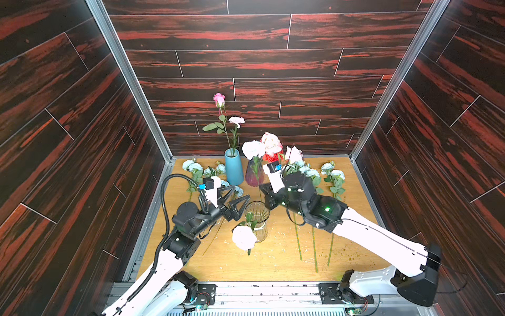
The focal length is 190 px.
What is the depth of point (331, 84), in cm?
89.4
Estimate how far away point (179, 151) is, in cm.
123.8
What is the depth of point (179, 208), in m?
0.531
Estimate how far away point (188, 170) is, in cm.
111.5
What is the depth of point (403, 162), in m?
0.847
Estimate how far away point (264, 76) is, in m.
0.852
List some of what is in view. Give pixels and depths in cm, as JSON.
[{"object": "pink carnation flower", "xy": [238, 120], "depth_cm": 89.2}, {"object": "pink rose bud stem", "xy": [219, 98], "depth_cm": 86.0}]
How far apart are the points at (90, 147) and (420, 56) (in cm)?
129.4
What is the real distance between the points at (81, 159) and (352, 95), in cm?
113.7
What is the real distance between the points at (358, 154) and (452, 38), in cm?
65.8
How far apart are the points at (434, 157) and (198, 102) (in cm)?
100.4
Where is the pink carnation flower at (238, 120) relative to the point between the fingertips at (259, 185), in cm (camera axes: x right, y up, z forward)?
-9.1, 28.9, 20.8
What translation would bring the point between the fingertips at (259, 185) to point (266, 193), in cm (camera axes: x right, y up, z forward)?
1.4, -1.8, -10.6
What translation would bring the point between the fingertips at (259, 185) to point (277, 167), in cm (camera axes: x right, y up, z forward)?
4.6, 5.8, -12.3
